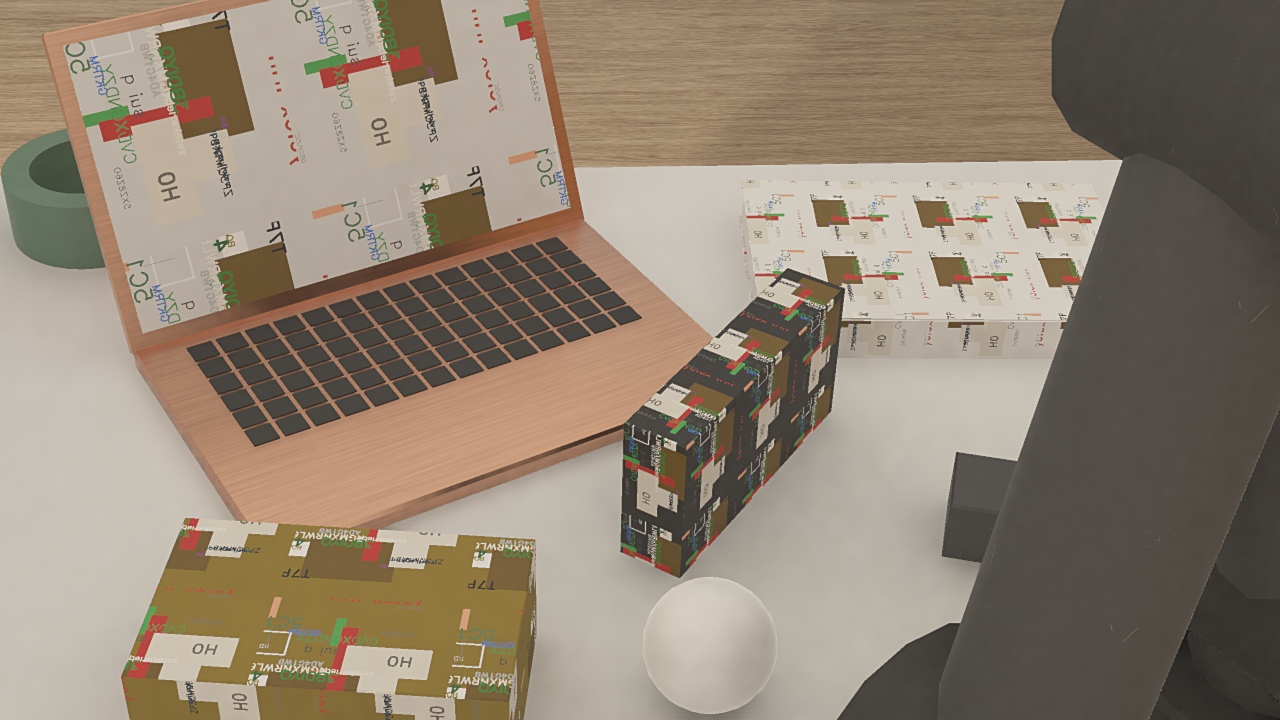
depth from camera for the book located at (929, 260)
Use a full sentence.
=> The book located at (929, 260) lies at roughly 118 centimetres from the camera.
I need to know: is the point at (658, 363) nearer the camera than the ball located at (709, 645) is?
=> no
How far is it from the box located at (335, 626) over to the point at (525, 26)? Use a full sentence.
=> A string stretched from the box located at (335, 626) to the point at (525, 26) would measure 51 centimetres.
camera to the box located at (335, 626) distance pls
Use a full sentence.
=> The distance between the lens and the box located at (335, 626) is 84 centimetres.
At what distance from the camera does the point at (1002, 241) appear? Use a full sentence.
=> From the lens, the point at (1002, 241) is about 120 centimetres away.
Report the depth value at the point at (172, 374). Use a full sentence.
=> The photo places the point at (172, 374) at a depth of 109 centimetres.
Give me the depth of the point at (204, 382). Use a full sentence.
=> Along the camera's viewing axis, the point at (204, 382) is 108 centimetres out.
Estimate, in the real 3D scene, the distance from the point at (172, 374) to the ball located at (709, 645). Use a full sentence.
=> The point at (172, 374) and the ball located at (709, 645) sit about 41 centimetres from each other.
